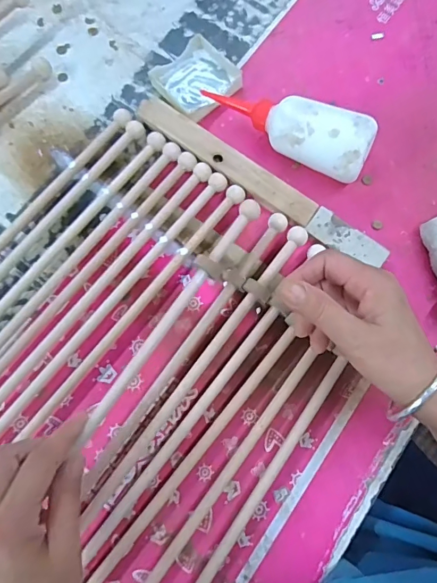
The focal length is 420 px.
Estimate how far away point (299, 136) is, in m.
0.387
